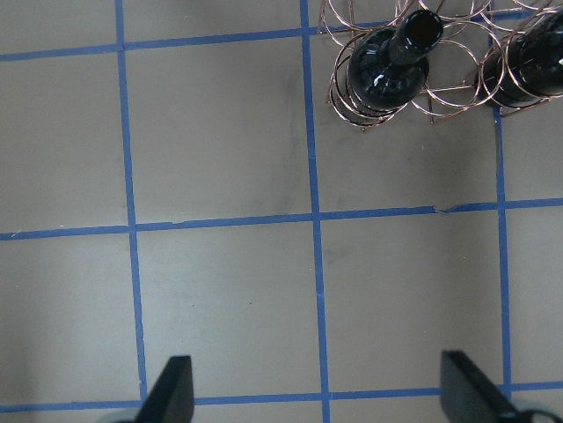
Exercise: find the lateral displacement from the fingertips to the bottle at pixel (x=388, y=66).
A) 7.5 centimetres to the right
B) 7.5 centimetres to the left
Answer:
A) 7.5 centimetres to the right
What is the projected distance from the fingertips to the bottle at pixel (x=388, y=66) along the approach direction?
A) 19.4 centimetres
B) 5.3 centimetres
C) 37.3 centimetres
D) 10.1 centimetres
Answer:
A) 19.4 centimetres
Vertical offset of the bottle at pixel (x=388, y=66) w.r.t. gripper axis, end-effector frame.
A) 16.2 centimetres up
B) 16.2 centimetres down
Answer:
A) 16.2 centimetres up
